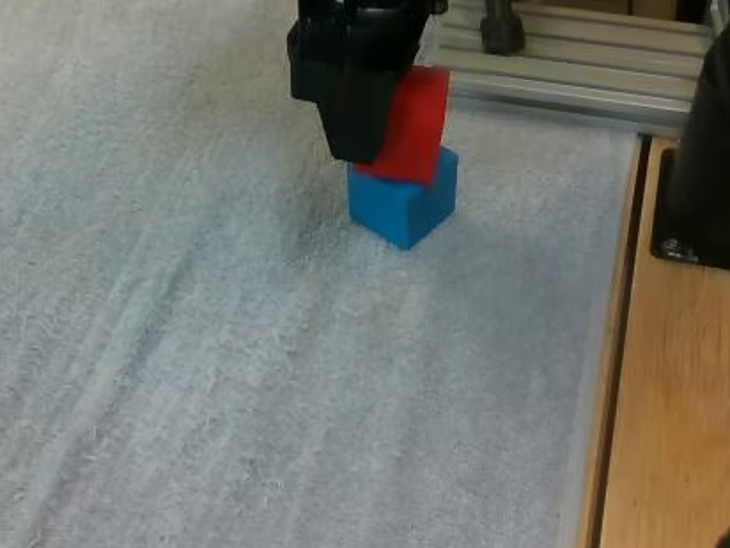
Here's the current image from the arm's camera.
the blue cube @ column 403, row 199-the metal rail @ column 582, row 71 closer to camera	the blue cube
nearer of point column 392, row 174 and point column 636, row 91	point column 392, row 174
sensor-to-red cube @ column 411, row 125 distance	19 in
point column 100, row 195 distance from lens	22 in
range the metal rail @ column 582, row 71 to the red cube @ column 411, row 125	7 in
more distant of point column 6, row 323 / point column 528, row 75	point column 528, row 75
